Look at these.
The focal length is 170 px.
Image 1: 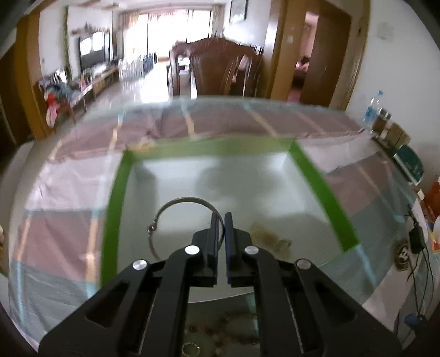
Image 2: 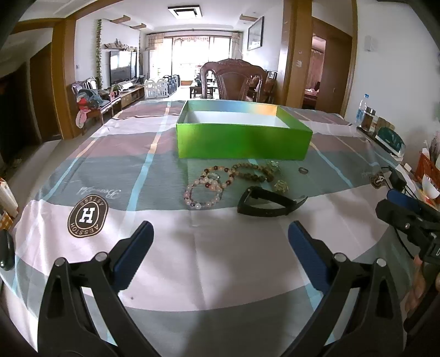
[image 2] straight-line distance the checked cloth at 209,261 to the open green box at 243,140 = 220 mm
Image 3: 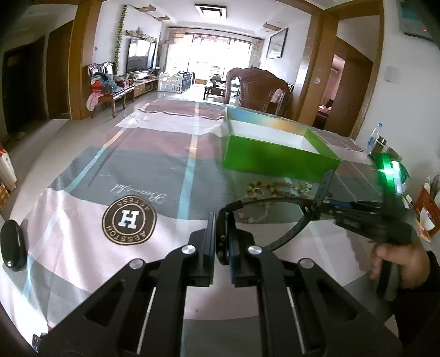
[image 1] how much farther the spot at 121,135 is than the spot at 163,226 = 140 mm
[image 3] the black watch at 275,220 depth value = 249 mm
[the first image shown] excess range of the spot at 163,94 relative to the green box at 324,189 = 2456 mm
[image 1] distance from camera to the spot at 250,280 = 67 mm
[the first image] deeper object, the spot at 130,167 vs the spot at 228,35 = the spot at 228,35
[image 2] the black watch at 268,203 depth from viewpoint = 242 mm
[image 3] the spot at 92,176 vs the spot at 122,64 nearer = the spot at 92,176
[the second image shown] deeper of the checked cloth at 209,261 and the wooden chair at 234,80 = the wooden chair
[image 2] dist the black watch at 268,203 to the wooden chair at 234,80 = 1014 mm
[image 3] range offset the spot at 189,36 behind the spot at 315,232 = 4029 mm
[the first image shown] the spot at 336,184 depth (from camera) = 306 mm
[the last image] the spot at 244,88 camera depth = 1021 mm
